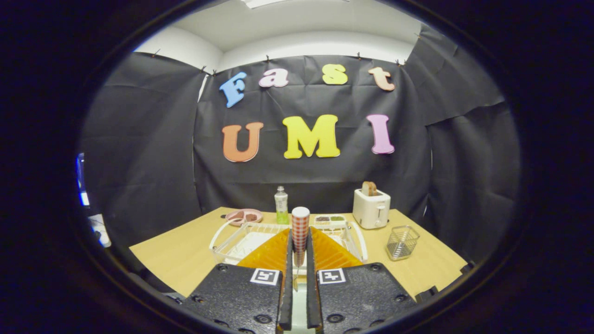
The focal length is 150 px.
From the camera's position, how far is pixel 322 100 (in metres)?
0.908

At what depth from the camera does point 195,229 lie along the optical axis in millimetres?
501

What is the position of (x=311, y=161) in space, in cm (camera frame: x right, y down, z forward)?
(6.3, -6.6, 92.3)

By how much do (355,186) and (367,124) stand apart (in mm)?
476

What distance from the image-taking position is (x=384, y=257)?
0.341 meters

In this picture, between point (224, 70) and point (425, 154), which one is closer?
point (425, 154)

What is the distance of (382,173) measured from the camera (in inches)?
34.50

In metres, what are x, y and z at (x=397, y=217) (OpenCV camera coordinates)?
(0.507, 0.282, 0.627)

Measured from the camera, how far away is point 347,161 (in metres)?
0.899

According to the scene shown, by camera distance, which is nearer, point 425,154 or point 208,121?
point 425,154

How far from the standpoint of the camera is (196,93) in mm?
845

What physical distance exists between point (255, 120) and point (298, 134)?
0.316 meters

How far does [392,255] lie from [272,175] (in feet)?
2.669

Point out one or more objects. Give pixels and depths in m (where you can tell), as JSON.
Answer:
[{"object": "small metal wire basket", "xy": [403, 242]}, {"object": "spoon", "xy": [300, 225]}, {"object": "white wire dish rack", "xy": [236, 241]}, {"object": "white toaster", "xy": [371, 208], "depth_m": 0.556}]

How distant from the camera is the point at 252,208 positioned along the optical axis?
93.0 centimetres

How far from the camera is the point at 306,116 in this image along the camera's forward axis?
0.919 meters

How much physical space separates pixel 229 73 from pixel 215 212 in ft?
4.250
